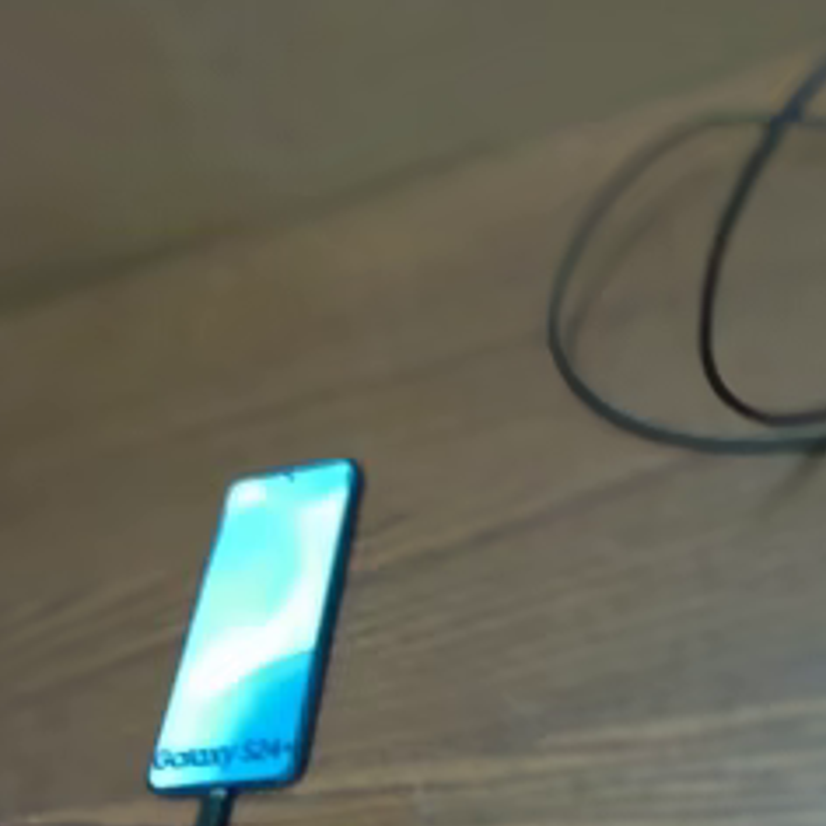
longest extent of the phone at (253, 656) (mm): 155
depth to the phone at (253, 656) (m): 0.490
